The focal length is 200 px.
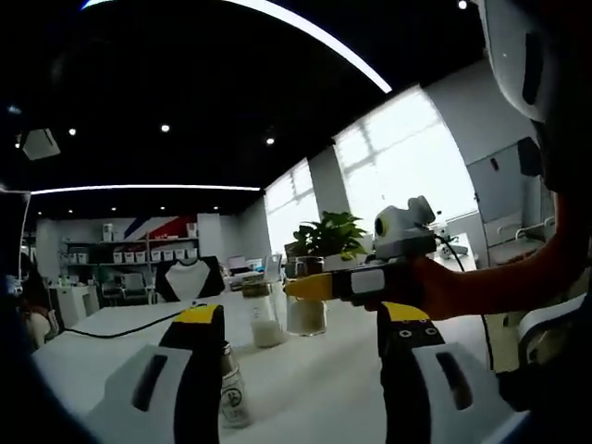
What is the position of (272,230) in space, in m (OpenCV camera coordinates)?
(-0.697, 0.230, 4.490)

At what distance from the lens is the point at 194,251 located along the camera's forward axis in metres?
4.423

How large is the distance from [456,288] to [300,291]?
179mm

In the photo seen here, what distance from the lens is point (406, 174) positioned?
2.164 metres

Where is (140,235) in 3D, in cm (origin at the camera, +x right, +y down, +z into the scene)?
(-424.7, 38.1, 376.9)

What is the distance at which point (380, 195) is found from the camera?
2468 mm

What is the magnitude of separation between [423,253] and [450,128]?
2.404m

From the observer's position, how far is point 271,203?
14.868ft

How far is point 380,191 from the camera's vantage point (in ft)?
8.098

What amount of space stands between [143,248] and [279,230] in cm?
359.0

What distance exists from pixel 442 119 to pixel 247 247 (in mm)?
5324

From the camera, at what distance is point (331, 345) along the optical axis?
0.867ft

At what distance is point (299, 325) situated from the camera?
0.187 meters

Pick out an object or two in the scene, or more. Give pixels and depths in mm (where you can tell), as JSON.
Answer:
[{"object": "potted plant", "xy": [329, 236], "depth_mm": 993}, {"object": "small jar", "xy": [231, 388]}, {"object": "held bottle", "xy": [304, 306], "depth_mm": 190}]

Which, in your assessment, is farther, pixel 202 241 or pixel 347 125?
pixel 202 241

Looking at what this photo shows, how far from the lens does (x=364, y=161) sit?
2.638 meters

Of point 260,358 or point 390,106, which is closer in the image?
point 260,358
